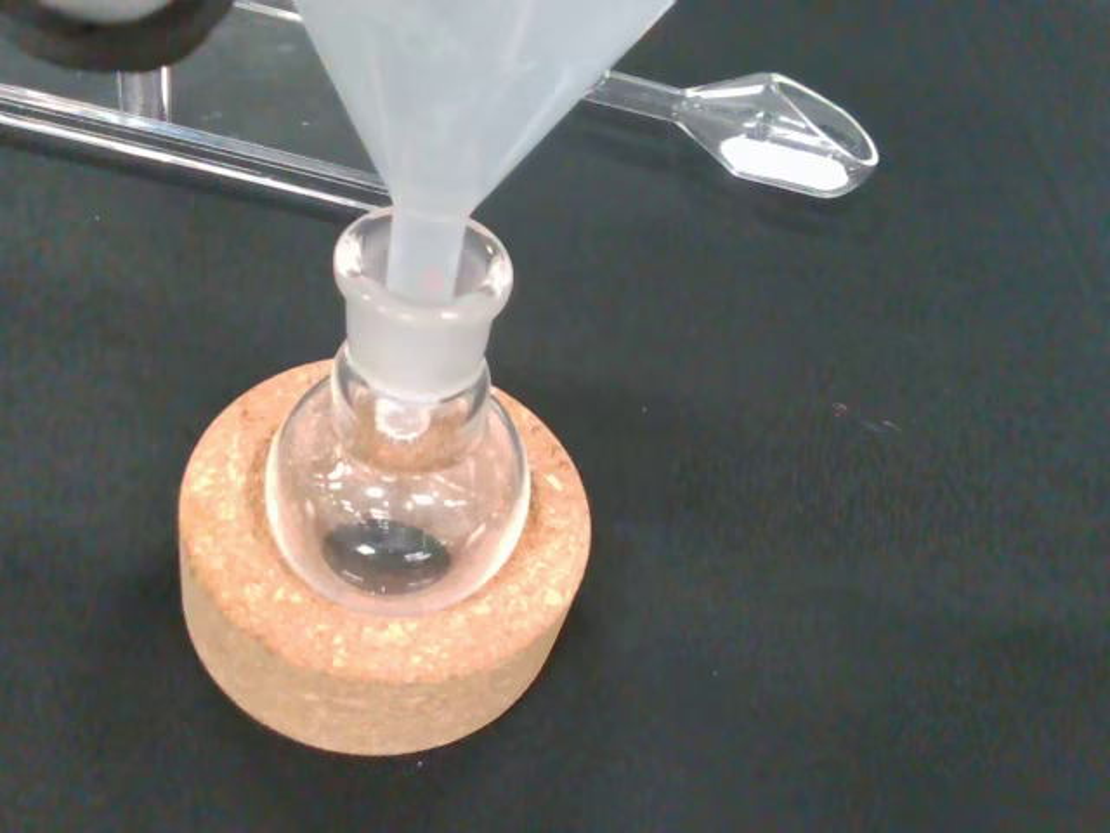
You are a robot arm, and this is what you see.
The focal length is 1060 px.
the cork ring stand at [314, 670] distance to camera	18 cm.
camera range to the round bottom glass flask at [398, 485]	18 cm.
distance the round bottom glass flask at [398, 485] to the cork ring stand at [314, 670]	3 cm.
